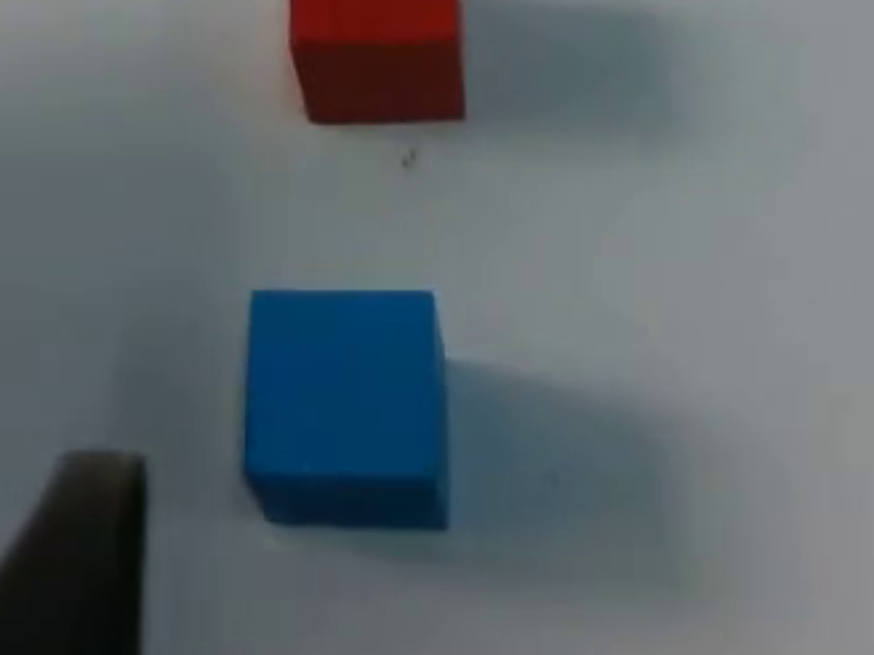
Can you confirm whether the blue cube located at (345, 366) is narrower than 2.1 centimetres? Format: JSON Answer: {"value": false}
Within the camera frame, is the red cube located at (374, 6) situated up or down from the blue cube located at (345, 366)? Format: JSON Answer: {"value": "up"}
